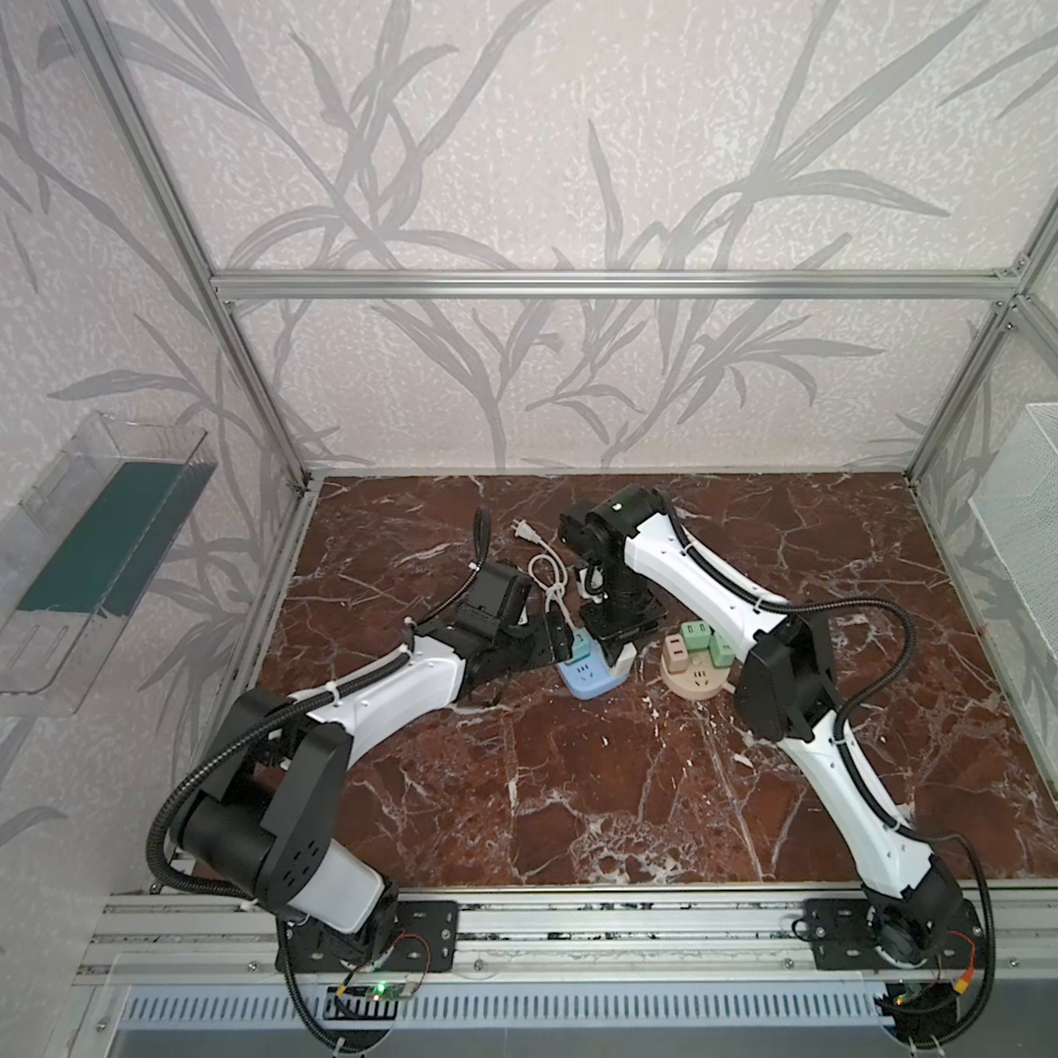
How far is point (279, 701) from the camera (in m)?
0.480
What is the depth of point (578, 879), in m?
0.795
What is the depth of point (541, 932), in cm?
76.7
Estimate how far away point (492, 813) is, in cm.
84.7
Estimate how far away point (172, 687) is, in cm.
90.9
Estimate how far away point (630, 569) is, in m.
0.727
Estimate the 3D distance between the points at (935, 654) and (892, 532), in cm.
24.4
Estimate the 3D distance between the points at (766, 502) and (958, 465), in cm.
34.4
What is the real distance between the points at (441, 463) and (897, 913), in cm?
100.3
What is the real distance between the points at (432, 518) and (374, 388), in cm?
24.9
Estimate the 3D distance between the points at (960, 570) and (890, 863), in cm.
67.5
